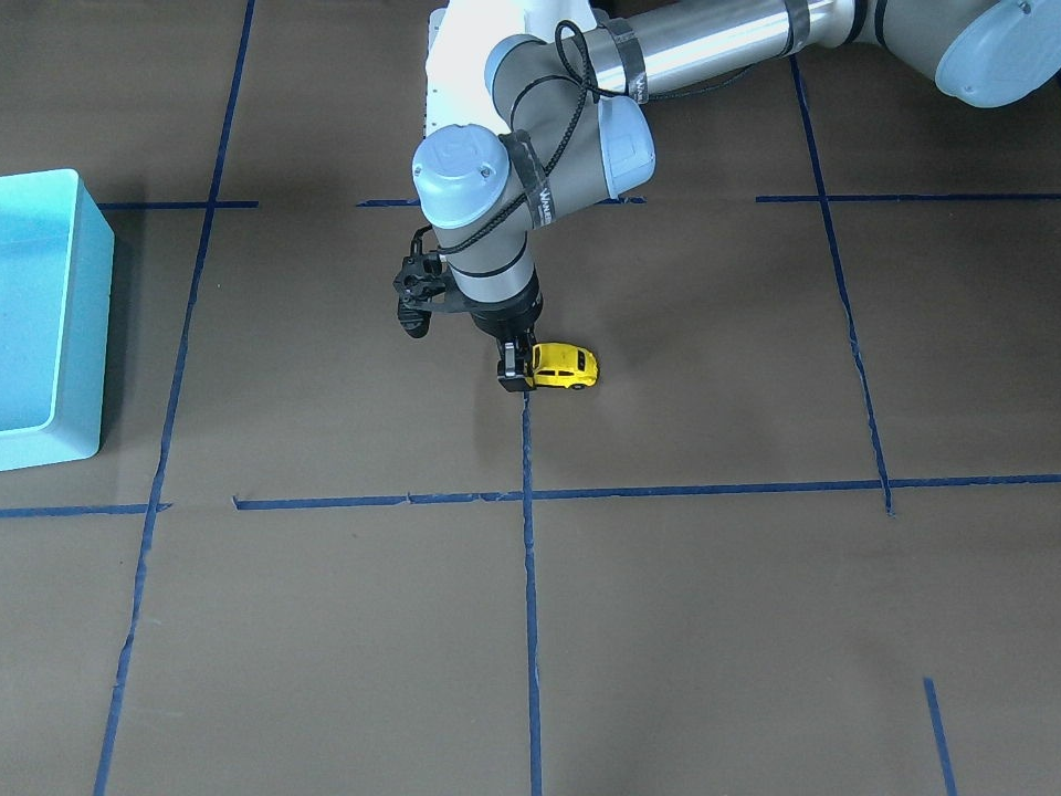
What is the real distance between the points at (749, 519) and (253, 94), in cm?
87.1
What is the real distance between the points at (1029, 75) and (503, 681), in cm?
74.2
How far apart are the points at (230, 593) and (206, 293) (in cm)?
36.8
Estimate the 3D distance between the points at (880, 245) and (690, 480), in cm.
41.9
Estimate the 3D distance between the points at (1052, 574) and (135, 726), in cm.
94.4
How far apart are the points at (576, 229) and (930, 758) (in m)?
0.703
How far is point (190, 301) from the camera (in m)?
0.916
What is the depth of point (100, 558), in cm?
78.6
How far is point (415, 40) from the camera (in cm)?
110.0
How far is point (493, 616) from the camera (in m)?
0.781
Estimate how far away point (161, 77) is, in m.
1.061
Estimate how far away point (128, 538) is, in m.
0.797
